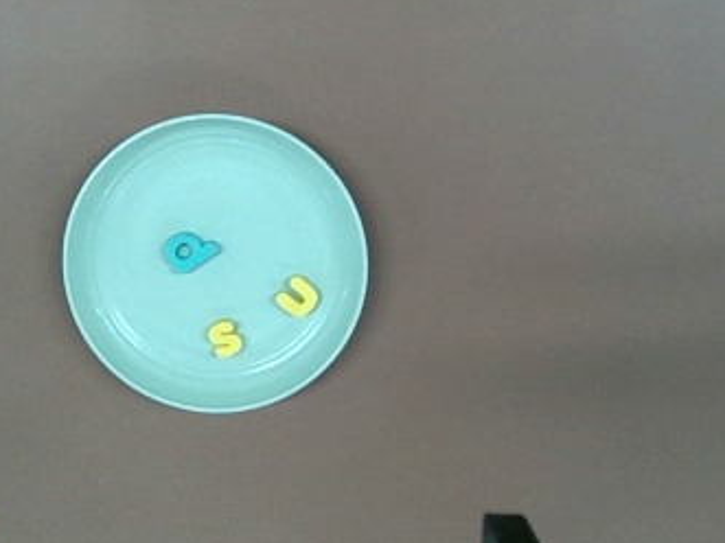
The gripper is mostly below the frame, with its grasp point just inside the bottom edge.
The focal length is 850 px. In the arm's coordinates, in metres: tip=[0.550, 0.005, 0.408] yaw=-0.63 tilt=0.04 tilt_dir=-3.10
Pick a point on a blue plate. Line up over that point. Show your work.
Blue plate: pixel (215, 255)
Spot straight below the gripper: (292, 229)
Gap right in the picture ≈ -0.052 m
Gap up in the picture ≈ -0.017 m
Picture right, in the arm's axes = (cos(yaw), sin(yaw)) = (cos(-0.63), sin(-0.63)) = (0.808, -0.589)
Picture up, in the arm's axes = (-sin(yaw), cos(yaw)) = (0.589, 0.808)
Move = gap right × picture right + gap up × picture up = -0.052 × (0.808, -0.589) + (-0.017) × (0.589, 0.808) = (-0.052, 0.017) m
Goal = tip + move = (0.550, 0.005) + (-0.052, 0.017) = (0.498, 0.022) m
Length of the move = √((-0.052)² + 0.017²) = 0.055 m
Lined up before the move (within 0.02 m)? 0.055 ≥ 0.02, so no
